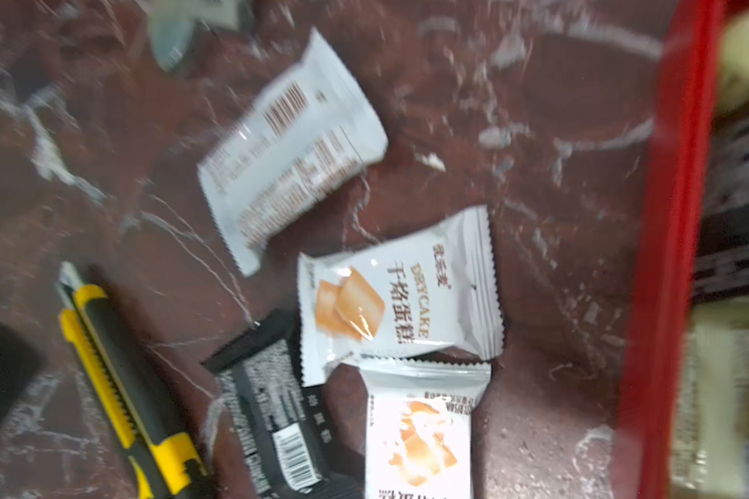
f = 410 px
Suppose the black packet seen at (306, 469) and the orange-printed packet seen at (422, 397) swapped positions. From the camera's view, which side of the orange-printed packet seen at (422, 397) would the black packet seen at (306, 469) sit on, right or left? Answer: right
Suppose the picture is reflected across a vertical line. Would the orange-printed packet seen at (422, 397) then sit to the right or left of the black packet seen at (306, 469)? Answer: left
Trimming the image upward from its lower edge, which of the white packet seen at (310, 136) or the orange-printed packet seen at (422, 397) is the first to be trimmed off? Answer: the orange-printed packet
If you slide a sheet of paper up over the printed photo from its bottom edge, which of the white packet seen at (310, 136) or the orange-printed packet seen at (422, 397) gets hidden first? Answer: the orange-printed packet
